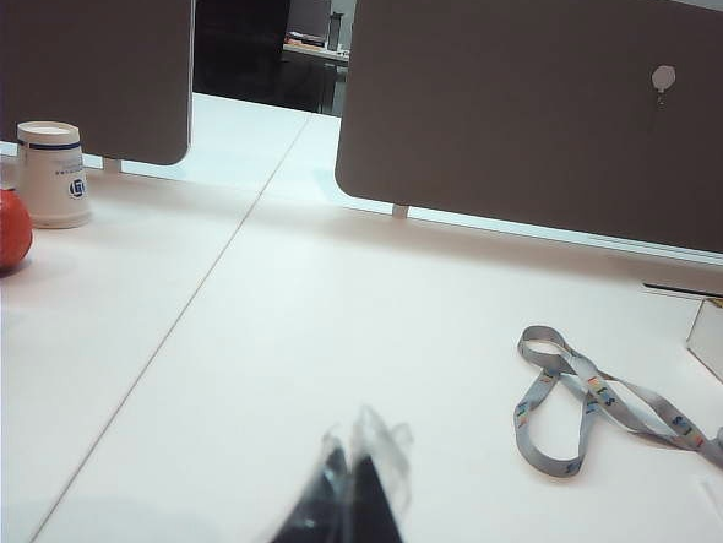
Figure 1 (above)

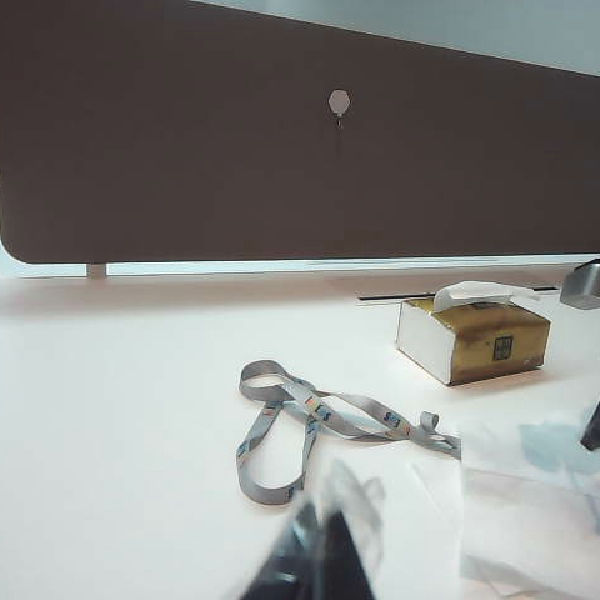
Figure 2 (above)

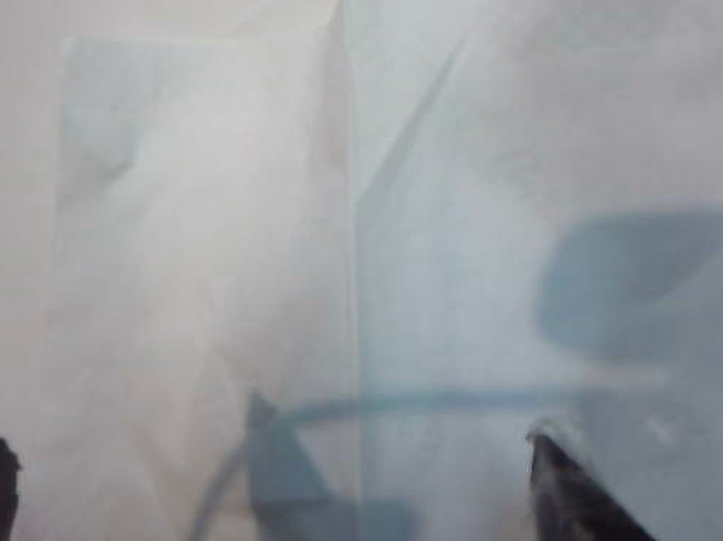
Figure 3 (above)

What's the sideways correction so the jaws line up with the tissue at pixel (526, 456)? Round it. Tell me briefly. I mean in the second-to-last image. Maybe 0.13 metres to the right.
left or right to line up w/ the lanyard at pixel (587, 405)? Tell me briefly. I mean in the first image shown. Looks like right.
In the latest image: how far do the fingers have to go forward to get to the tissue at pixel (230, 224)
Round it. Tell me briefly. 0.08 metres along the approach axis.
